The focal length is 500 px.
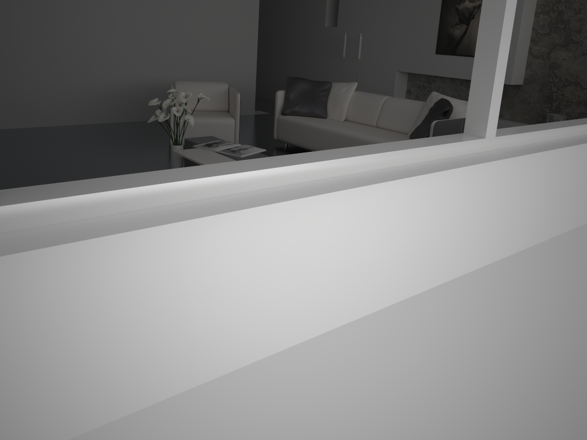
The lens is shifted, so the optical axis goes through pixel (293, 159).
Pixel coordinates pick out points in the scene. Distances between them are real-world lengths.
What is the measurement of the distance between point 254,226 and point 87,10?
5.53 metres

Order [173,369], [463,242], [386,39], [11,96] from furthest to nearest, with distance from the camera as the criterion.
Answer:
[386,39] > [11,96] > [463,242] > [173,369]

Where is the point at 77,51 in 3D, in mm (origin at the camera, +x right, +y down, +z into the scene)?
(-2752, -1369, 6419)

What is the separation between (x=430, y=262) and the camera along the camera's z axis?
274 centimetres

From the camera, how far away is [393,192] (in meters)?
2.40

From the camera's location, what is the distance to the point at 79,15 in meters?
6.34

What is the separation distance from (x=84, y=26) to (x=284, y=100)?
275 centimetres

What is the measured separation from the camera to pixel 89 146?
5516 mm

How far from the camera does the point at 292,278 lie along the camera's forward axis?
2.11 m

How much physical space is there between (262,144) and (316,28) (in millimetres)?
3691

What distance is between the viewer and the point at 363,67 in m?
8.20

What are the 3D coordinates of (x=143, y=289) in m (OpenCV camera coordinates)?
(-0.50, 0.43, 1.68)

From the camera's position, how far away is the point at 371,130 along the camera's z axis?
17.5 ft

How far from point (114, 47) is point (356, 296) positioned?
18.0ft

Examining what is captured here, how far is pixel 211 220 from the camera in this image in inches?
70.5

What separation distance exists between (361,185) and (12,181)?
3620mm

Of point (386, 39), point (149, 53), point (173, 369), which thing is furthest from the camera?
point (386, 39)

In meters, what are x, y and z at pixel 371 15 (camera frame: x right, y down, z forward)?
(1.23, -2.27, 7.96)

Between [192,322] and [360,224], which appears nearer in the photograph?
[192,322]

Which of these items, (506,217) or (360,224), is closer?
(360,224)

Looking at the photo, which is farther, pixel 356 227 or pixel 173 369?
pixel 356 227

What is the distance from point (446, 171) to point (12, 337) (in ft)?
6.71

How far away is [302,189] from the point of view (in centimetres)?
152
